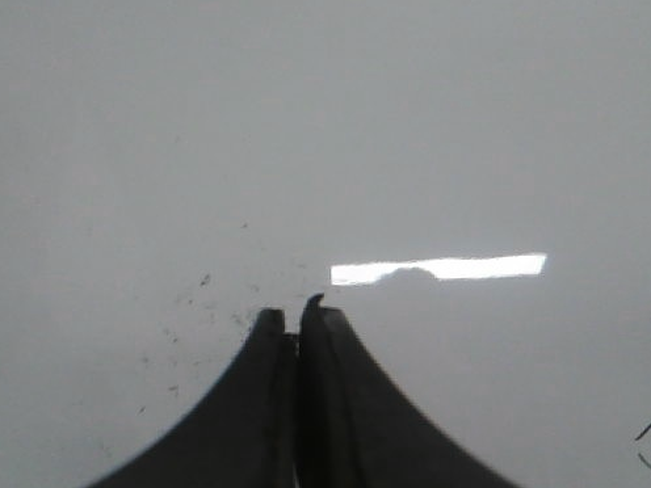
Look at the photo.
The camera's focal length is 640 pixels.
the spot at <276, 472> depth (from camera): 7.1 cm
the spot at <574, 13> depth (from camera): 41.0 cm
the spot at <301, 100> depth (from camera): 39.9 cm
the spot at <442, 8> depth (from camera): 40.8 cm
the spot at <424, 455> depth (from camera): 7.5 cm
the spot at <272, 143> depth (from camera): 39.6 cm
